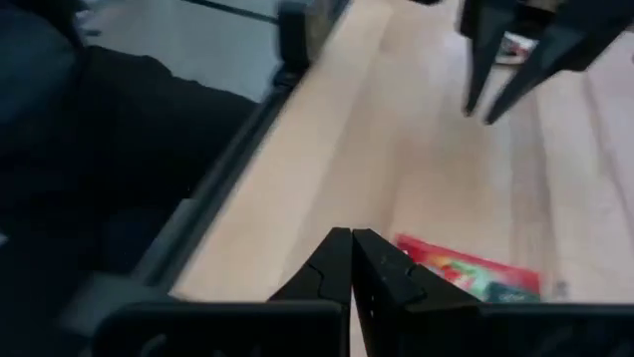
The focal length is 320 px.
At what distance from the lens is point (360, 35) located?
11.67 inches

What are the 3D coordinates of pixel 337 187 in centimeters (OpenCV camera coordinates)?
(1.2, 0.6, 19.4)

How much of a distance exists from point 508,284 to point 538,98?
17.0 centimetres

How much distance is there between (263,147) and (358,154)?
0.061 metres

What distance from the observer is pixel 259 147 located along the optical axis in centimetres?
20.9

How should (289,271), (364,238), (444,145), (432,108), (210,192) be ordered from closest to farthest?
(364,238) < (289,271) < (210,192) < (444,145) < (432,108)

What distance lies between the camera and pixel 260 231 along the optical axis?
174 millimetres

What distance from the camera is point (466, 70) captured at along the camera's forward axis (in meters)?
0.273

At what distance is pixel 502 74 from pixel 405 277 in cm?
27.1

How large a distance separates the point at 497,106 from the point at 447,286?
0.144 m

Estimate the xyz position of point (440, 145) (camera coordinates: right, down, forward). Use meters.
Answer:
(0.083, -0.023, 0.219)

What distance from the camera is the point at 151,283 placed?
14.7cm

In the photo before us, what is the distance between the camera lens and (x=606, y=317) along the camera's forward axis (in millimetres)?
36

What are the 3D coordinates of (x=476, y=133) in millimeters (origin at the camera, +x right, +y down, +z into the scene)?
(113, -32, 228)

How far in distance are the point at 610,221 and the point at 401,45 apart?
202 mm

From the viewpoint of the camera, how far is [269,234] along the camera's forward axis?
173mm

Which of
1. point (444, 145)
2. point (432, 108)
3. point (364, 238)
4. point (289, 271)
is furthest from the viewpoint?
point (432, 108)

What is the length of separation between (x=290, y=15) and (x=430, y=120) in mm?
125

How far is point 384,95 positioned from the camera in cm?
24.7

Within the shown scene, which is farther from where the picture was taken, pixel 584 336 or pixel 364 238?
pixel 364 238

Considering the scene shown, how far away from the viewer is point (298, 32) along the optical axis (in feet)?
0.784

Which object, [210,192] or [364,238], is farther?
[210,192]

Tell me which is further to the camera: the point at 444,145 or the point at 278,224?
the point at 444,145
